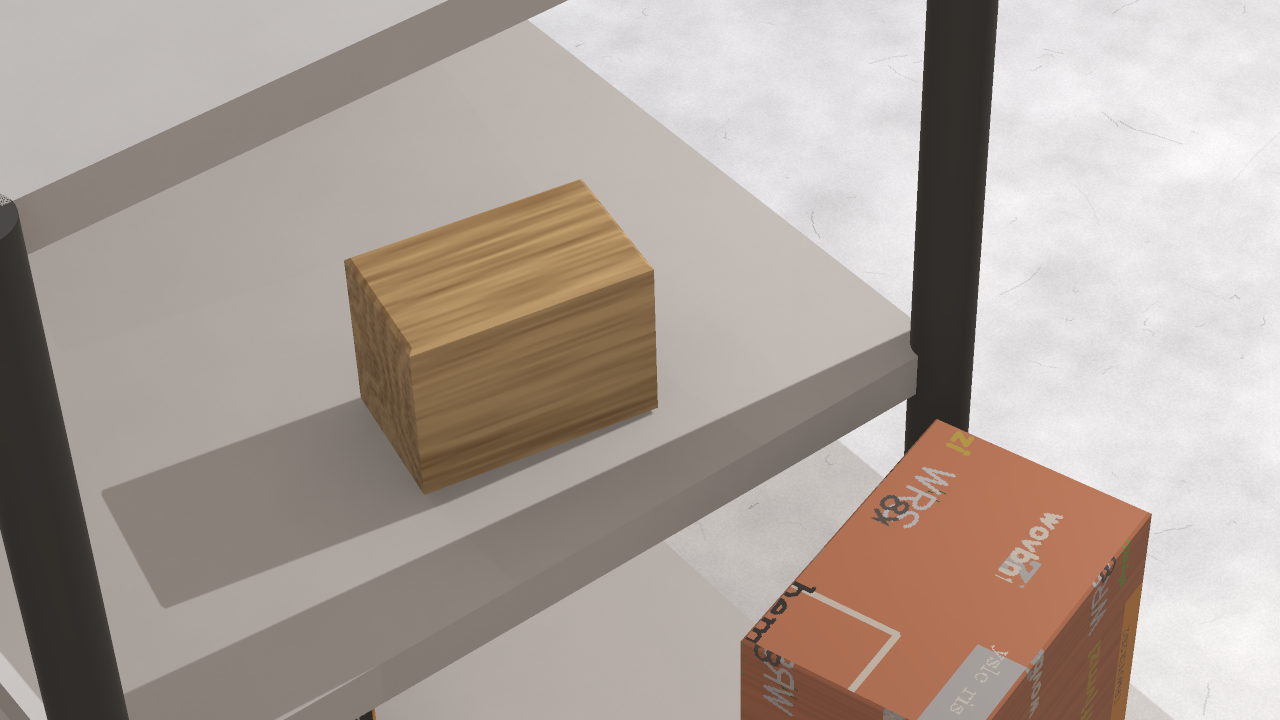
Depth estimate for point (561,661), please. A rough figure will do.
0.94 metres
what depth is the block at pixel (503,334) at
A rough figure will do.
0.73 metres
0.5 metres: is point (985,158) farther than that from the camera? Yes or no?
yes
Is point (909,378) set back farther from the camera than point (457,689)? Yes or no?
no
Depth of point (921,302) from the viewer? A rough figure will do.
0.77 metres
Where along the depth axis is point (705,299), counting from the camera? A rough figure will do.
0.80 metres
